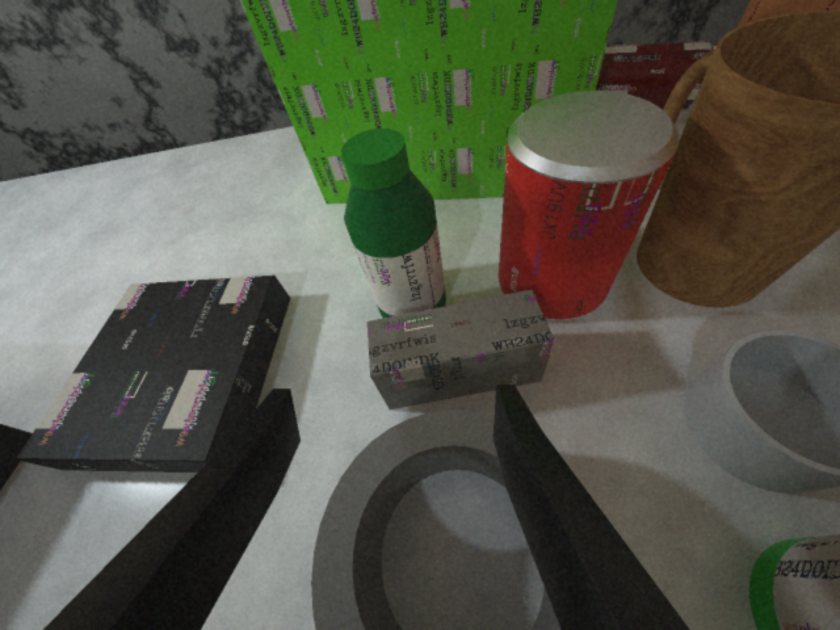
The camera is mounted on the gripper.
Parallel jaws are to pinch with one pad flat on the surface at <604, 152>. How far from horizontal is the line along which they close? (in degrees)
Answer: About 90°.
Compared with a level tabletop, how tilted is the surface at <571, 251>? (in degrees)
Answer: About 90°.
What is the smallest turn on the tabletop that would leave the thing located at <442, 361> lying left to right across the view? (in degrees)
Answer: About 8°.
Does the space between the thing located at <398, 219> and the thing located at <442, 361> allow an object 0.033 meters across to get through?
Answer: No.
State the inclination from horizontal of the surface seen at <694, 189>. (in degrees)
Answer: About 86°.
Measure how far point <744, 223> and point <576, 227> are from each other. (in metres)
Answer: About 0.084 meters.
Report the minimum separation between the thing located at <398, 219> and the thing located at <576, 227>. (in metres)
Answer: About 0.038 meters.
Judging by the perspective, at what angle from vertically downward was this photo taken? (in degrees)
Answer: About 36°.
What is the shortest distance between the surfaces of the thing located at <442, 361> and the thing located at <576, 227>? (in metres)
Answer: About 0.014 meters.
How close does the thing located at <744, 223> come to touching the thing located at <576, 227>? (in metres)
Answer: About 0.016 meters.
